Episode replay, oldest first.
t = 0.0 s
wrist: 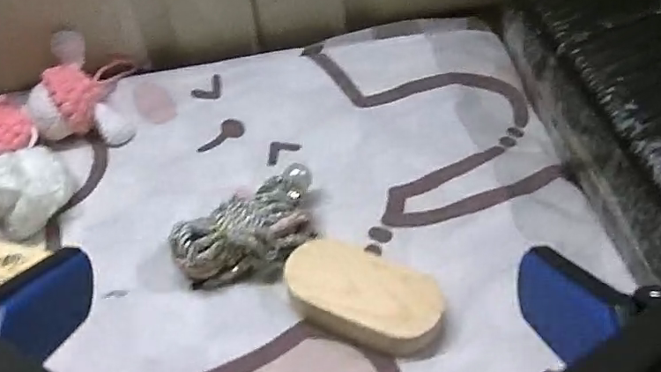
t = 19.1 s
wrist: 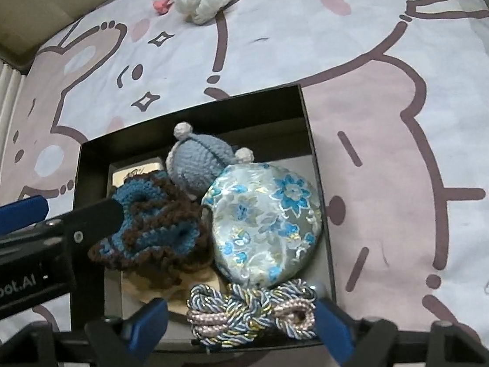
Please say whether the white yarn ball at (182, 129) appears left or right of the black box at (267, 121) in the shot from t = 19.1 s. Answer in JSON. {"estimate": "left"}
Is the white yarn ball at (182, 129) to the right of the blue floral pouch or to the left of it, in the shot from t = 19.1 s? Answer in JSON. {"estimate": "left"}
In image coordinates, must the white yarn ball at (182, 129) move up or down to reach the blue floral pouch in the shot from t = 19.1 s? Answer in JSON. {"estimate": "down"}
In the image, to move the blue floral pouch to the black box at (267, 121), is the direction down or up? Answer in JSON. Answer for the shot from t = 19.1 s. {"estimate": "up"}
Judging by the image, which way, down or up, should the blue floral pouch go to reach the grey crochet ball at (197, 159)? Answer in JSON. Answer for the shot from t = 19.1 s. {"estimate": "up"}
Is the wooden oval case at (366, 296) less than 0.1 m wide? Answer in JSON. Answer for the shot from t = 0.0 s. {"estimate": true}
